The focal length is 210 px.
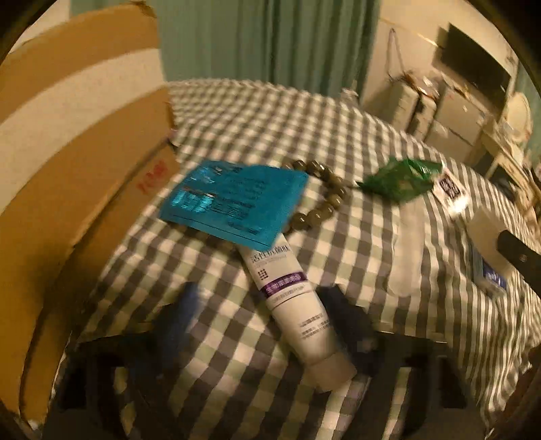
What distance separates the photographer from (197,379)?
83 mm

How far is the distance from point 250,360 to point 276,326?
0.077 feet

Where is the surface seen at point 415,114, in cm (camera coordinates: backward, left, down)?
(-91.2, -99.7, -75.4)

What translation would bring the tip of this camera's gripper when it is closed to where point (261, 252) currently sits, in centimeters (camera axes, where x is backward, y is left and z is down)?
(1.6, 0.0, -2.3)

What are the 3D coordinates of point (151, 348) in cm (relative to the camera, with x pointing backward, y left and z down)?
(-6.0, 4.0, 4.3)

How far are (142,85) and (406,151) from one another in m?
0.28

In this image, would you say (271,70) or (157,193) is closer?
(157,193)

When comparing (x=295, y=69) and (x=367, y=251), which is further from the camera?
(x=295, y=69)

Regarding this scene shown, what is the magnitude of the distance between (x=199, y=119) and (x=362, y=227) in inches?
8.69

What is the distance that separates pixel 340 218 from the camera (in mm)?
147

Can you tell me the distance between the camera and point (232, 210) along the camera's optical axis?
132 mm

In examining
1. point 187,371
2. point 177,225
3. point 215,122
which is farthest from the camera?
point 215,122

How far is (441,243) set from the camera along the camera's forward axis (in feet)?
0.44

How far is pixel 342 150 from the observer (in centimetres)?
19.7

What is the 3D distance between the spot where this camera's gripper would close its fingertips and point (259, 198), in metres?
0.06

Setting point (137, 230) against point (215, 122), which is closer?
point (137, 230)

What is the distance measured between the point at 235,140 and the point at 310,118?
0.10 meters

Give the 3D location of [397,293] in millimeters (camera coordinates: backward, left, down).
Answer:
(-112, -89, 41)

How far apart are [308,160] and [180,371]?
7.33 inches

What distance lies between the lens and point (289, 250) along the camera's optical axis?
0.386 ft

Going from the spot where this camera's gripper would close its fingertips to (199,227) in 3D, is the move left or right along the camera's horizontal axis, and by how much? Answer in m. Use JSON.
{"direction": "left", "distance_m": 0.039}

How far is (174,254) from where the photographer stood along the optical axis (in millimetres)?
127

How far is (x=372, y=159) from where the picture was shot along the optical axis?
19.3cm

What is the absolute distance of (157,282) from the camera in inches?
4.52

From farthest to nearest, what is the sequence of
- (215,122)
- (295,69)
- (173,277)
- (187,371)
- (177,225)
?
1. (295,69)
2. (215,122)
3. (177,225)
4. (173,277)
5. (187,371)

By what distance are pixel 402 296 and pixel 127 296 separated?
0.18 meters

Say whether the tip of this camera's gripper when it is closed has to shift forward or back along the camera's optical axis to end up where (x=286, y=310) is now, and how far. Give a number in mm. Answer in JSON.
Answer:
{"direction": "back", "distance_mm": 35}
